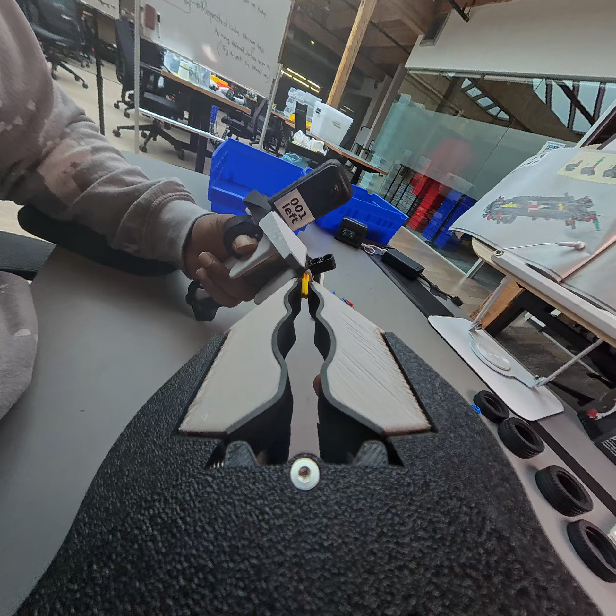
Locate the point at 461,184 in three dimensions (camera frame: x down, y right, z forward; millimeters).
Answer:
(-1979, 2451, 4135)

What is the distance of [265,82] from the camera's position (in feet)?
6.745

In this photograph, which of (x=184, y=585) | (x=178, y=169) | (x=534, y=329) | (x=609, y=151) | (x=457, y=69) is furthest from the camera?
(x=457, y=69)

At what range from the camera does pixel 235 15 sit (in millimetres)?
1758

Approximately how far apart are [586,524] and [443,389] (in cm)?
35.2

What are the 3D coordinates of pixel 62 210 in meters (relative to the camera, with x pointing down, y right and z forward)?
(-0.102, -0.258, 0.271)

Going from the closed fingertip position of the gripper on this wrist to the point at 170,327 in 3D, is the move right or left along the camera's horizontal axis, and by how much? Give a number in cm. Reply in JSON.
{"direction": "left", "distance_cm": 14.2}

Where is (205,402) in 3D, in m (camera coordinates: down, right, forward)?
(0.026, -0.028, 0.070)

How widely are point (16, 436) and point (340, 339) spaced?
0.214 meters

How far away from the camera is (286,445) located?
21.6 centimetres

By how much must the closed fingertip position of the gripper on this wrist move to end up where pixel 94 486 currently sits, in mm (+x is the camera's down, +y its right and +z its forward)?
(54, -47, -96)

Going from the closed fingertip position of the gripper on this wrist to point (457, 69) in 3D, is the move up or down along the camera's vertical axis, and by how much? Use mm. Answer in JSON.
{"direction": "up", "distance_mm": 3916}

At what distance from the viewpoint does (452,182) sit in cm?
427.4

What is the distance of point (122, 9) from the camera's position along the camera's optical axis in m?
1.641

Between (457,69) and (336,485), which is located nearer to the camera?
(336,485)

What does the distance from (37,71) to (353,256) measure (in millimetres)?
547

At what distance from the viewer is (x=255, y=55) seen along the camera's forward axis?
1930mm

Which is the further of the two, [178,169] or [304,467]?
[178,169]

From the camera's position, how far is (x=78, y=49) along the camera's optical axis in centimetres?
358.1

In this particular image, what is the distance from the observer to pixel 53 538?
0.135m

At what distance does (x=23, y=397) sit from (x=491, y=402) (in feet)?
1.649

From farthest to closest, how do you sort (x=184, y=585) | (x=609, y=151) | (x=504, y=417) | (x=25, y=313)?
(x=609, y=151) > (x=504, y=417) > (x=25, y=313) > (x=184, y=585)

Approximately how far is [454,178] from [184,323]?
16.970ft

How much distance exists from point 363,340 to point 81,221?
0.343m

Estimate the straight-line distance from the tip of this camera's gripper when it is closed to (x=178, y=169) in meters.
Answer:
0.674

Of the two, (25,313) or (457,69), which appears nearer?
(25,313)

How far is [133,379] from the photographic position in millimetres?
212
